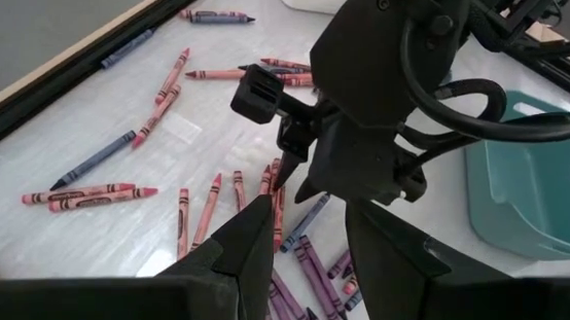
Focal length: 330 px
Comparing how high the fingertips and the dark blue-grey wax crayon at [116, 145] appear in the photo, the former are lower.
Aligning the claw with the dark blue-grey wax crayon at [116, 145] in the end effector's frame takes 0.175 m left and 0.052 m down.
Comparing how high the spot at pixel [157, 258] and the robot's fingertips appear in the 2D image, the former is lower.
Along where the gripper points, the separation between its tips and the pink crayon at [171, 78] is 0.300 m.
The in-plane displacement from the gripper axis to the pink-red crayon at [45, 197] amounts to 0.219 m left and 0.082 m down.
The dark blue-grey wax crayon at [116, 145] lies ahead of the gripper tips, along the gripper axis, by 0.221 m.
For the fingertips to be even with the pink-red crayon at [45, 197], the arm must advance 0.166 m.
